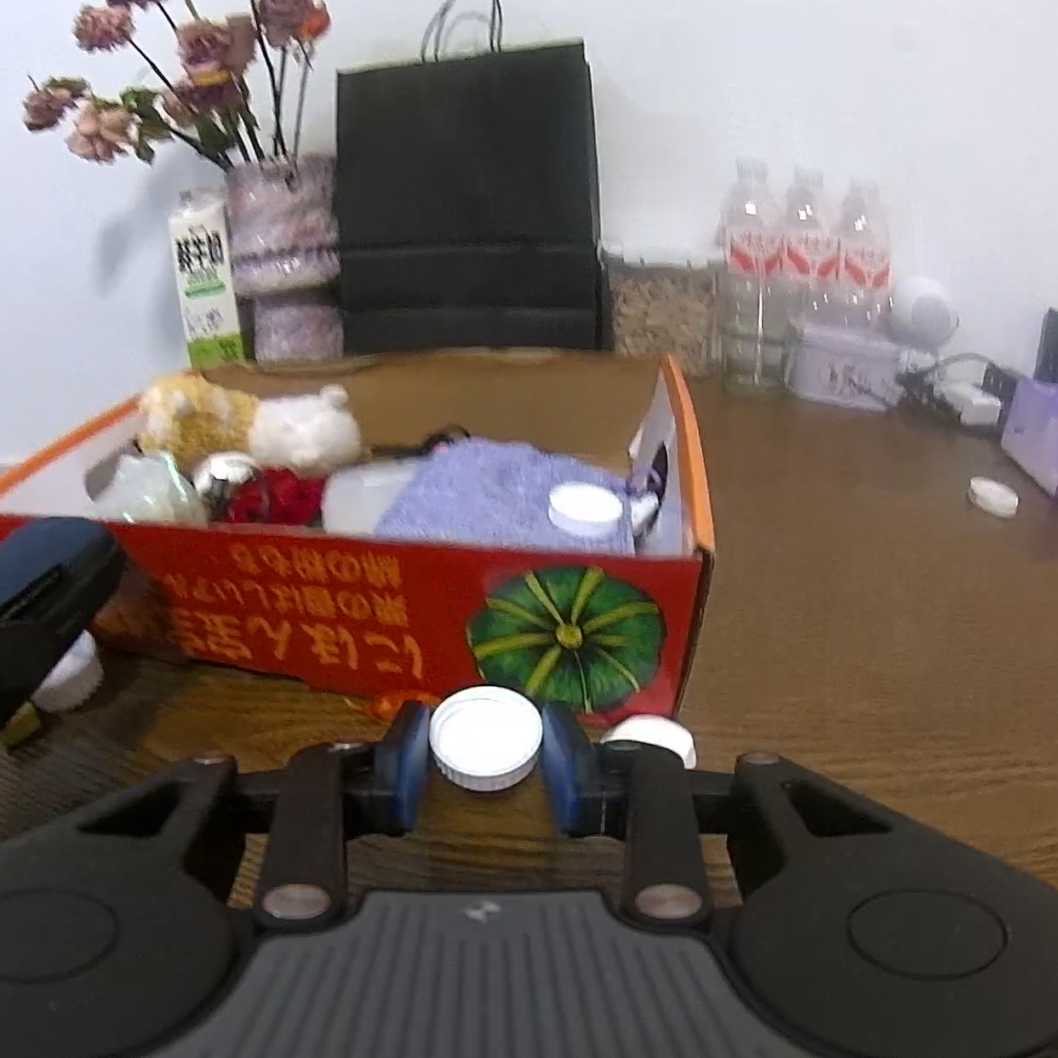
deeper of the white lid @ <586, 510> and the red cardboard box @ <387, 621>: The white lid.
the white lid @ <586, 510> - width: 3.0cm.
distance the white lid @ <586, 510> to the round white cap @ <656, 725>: 9.7cm.
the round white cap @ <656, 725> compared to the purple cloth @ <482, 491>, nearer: The round white cap.
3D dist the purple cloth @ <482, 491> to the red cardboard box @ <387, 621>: 8.3cm.
